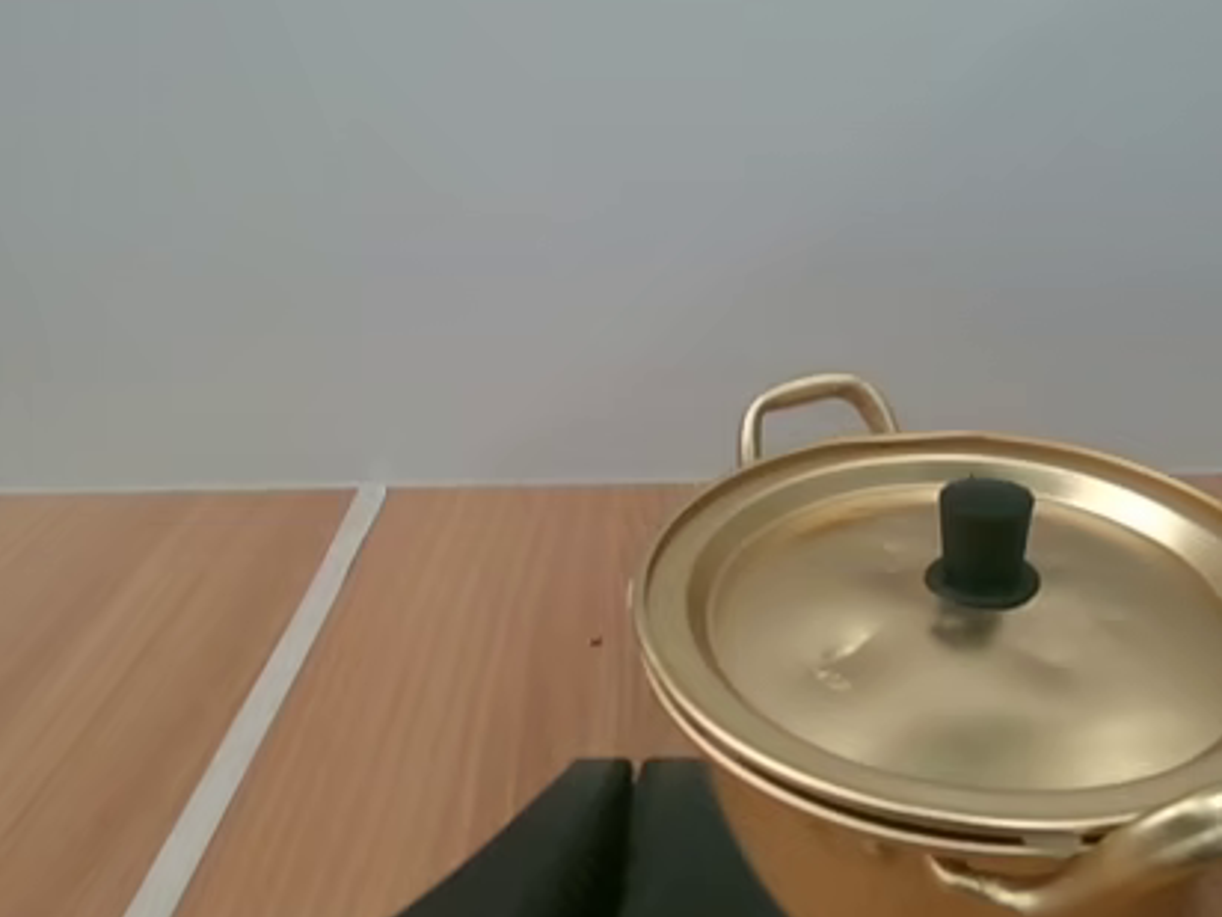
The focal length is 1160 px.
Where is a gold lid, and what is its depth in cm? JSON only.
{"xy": [1167, 666], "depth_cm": 26.6}
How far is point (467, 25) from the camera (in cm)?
40.6
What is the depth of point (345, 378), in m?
0.474
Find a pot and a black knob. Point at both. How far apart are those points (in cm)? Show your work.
Pot: pixel (1001, 681), depth ≈ 25.8 cm
Black knob: pixel (983, 571), depth ≈ 27.8 cm
Gap in the image plane ≈ 2.3 cm
Depth gap = 27.8 − 25.8 = 2.0 cm
Total distance = √(gap in the image plane² + depth gap²) = √(2.3² + 2.0²) = 3.0 cm
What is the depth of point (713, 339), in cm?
47.0
